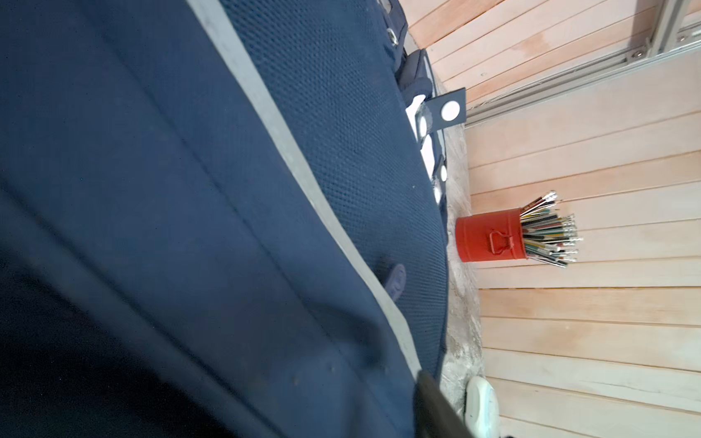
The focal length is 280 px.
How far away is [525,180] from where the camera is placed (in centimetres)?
71.1

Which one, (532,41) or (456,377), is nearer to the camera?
(456,377)

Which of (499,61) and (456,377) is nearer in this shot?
(456,377)

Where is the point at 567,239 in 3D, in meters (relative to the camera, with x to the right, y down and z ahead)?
(0.380, 0.035, 0.493)

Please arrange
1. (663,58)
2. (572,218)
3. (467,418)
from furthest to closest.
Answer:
1. (663,58)
2. (572,218)
3. (467,418)

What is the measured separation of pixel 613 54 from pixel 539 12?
23.6 cm

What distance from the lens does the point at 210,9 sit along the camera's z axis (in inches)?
2.42

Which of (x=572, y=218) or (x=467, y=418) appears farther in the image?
(x=572, y=218)

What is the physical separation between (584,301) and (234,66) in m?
0.792

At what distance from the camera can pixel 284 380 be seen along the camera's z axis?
0.244ft

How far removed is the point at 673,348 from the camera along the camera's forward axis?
526 mm

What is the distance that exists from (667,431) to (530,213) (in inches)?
17.86

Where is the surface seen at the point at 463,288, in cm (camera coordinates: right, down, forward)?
(23.2, 13.6, 57.3)

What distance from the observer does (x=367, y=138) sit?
4.60 inches

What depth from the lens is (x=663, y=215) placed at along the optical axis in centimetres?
56.2

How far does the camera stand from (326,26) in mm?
100

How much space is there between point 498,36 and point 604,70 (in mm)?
268

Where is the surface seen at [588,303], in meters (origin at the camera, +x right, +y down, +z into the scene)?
(0.515, 0.172, 0.605)

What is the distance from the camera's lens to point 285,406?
73 mm

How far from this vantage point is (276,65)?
3.02 inches

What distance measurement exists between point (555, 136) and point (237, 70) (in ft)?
2.711

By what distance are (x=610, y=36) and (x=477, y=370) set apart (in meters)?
0.696

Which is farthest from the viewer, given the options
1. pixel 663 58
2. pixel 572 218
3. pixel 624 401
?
pixel 663 58
